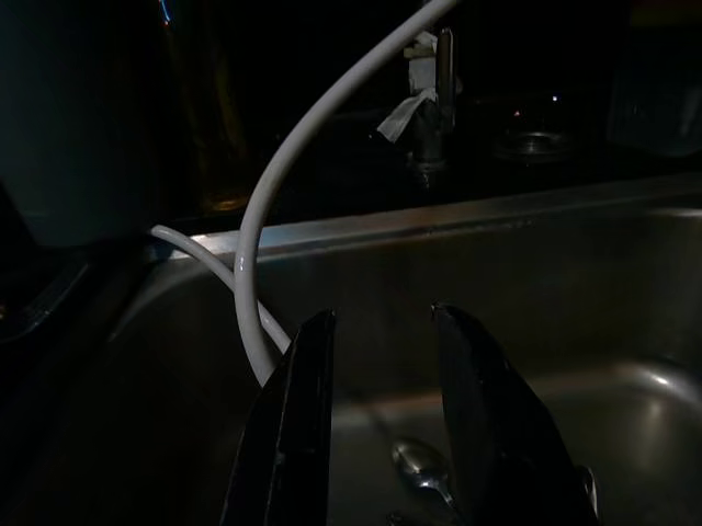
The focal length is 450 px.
distance the spot at pixel column 283, row 236 to the spot at pixel column 400, row 255 (millimetres) ... 99
point-to-point distance the spot at pixel column 672, row 186–the spot at pixel column 359, row 239 (millimetres) ... 274
the spot at pixel column 359, row 239 range from camera (millimetres) ... 367
the spot at pixel column 283, row 236 depth value (millimetres) ... 371
lens-to-spot at pixel column 437, row 318 distance (millimetres) ... 109
the spot at pixel column 400, row 255 depth beyond the spot at pixel column 106, row 395 (millimetres) ... 95
distance from camera to the spot at pixel column 672, row 186 (millimetres) ... 378
viewer distance to the spot at pixel column 97, row 82 (millimetres) ... 295
